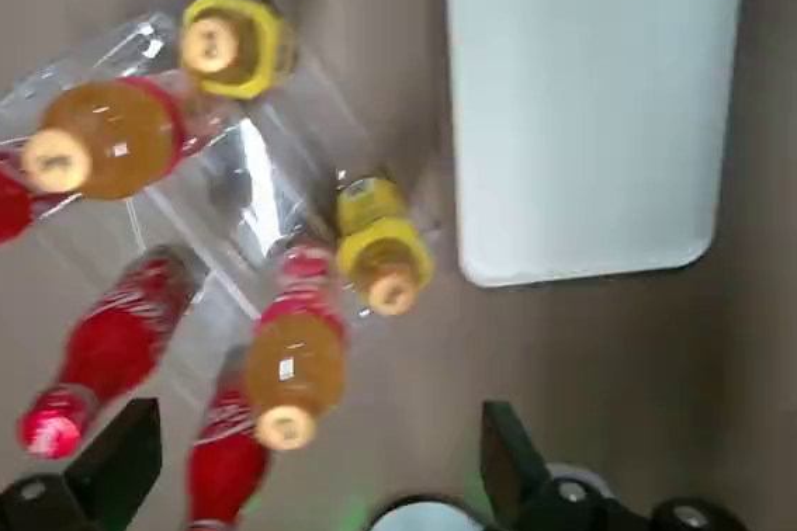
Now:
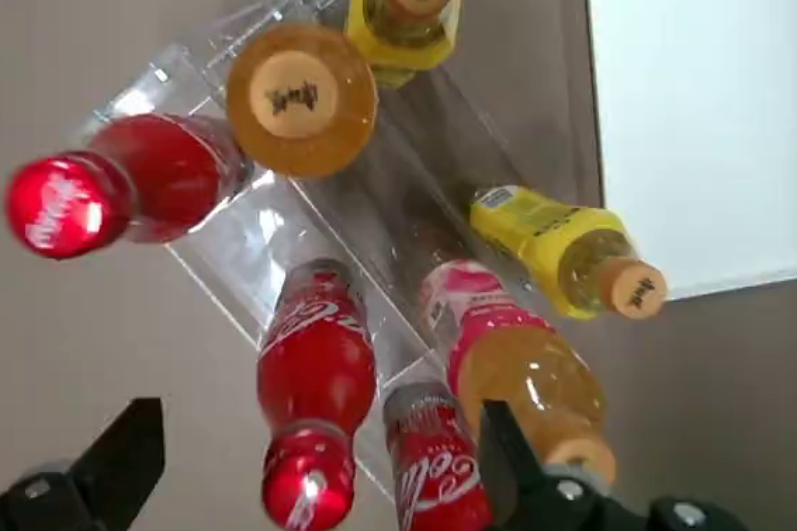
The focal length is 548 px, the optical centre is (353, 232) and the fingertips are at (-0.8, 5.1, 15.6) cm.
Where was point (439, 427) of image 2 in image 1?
[235, 384]
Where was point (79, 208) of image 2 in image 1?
out of view
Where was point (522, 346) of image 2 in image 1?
[292, 331]
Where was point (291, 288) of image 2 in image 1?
[129, 269]
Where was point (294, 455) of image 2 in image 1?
[45, 407]
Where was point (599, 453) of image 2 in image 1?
[300, 417]
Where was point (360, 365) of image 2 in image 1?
[131, 344]
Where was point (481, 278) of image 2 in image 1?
[310, 265]
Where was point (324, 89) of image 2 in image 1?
[77, 157]
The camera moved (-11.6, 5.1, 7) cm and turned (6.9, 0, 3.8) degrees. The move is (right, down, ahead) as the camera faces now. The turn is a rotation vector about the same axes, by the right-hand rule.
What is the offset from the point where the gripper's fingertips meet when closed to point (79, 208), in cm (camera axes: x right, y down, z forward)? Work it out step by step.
Same point in image 1: out of view, so can't triangulate
Depth by eye ≈ 13.9 cm
Right of the camera = (x - centre x) · depth / focal length = (79 - 353) · 13.9 / 548 = -7.0 cm
Down from the camera = (y - centre y) · depth / focal length = (208 - 232) · 13.9 / 548 = -0.6 cm
Offset = (right, down, depth) - fingertips = (-7.0, -0.6, 13.9) - (-0.8, 5.1, 15.6) = (-6.2, -5.7, -1.7) cm
Between the fingers? no
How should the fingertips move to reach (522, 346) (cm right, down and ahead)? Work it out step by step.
Same point in image 1: (292, 331)
Lens distortion: small
With the camera's turn undone = (292, 331) rotated by (-6.9, 0, -3.8) degrees = (299, 405)
Shift in x = 299 - 522 = -223 px
Pixels from centre = 299 - 353 = -54 px
Depth = (focal length · move right - pixels from centre · move ahead) / shift = (548 · (-11.6) - (-54) · 7) / (-223) = (-6356.8 - (-378)) / (-223) = -5978.8 / (-223) = 26.8 cm
Right of the camera = (x - centre x) · depth / focal length = (522 - 353) · 26.8 / 548 = 8.3 cm
Down from the camera = (y - centre y) · depth / focal length = (346 - 232) · 26.8 / 548 = 5.6 cm
Offset = (right, down, depth) - fingertips = (8.3, 5.6, 26.8) - (-0.8, 5.1, 15.6) = (9.1, 0.5, 11.2) cm
Between the fingers? no
